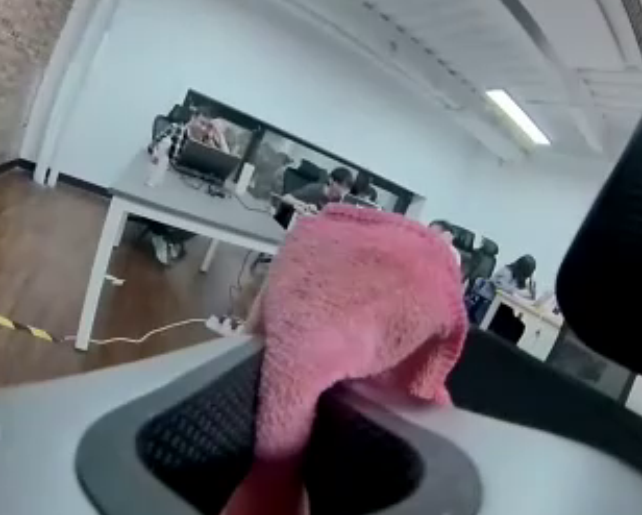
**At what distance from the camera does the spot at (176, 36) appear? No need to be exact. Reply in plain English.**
Approximately 7 feet.

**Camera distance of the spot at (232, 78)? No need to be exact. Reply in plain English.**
The depth is 9 feet.

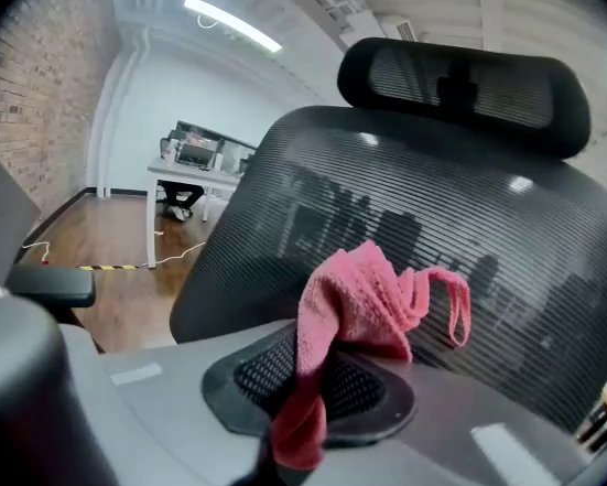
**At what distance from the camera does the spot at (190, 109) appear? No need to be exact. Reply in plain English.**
Approximately 6 feet.

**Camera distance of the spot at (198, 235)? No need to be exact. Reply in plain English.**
The depth is 6 feet.

